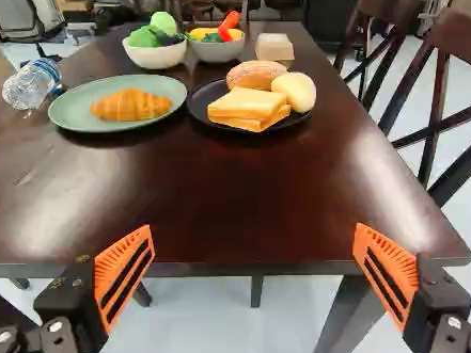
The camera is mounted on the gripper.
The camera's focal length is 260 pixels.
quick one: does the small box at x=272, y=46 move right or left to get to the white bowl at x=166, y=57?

left

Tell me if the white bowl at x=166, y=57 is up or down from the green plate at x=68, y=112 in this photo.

up

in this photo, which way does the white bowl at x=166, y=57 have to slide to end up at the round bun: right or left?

right

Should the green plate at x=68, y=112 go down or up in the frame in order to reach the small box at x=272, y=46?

up

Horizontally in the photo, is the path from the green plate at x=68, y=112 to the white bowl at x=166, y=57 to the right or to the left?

right

